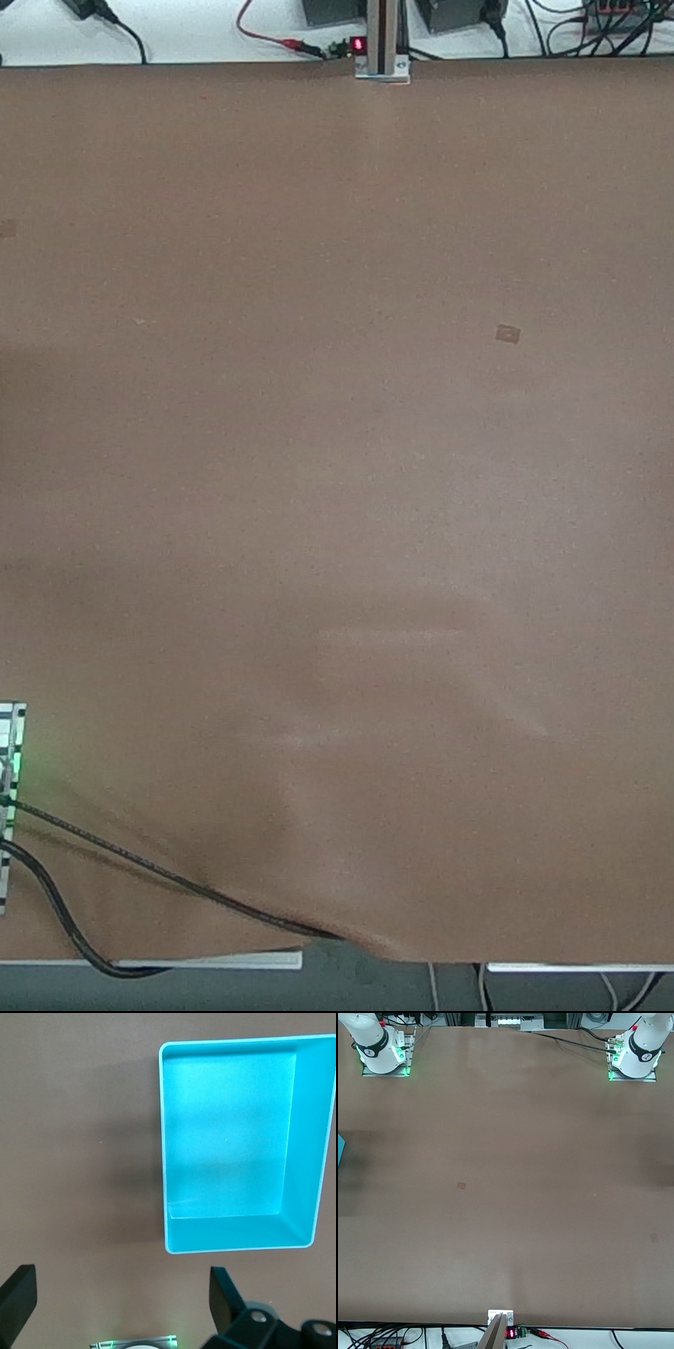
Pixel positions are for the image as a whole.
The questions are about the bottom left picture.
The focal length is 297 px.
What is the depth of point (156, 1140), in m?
0.525
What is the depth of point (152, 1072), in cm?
49.0
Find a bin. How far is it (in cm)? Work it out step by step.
Position in the image: (317, 1134)
Edges: (162, 1147), (328, 1141)
Span in the image = sqrt((328 - 162)**2 + (1147 - 1141)**2) = 166 px
True span ~ 25.8 cm
Depth = focal length * true span / span in the image = 297 * 25.8 / 166 = 46.2 cm
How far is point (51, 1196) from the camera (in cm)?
55.5
